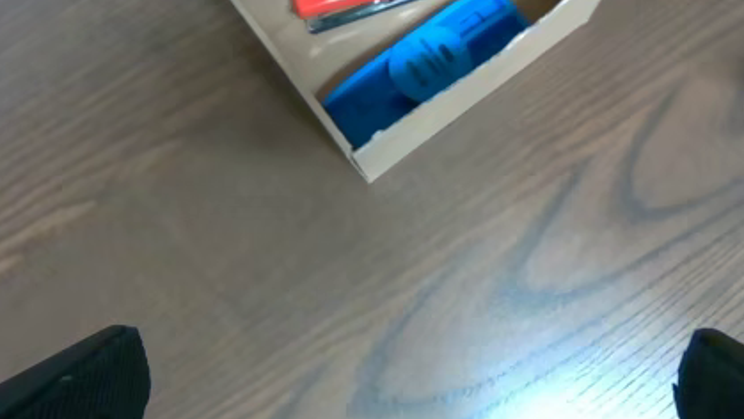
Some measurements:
Seen in this image, does the blue magnetic whiteboard duster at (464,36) lie left or right of the gripper? right
Moving 20 inches along the pointing direction, do the gripper's fingertips overshoot the blue magnetic whiteboard duster? Write 1 for yes and 0 for no. 1
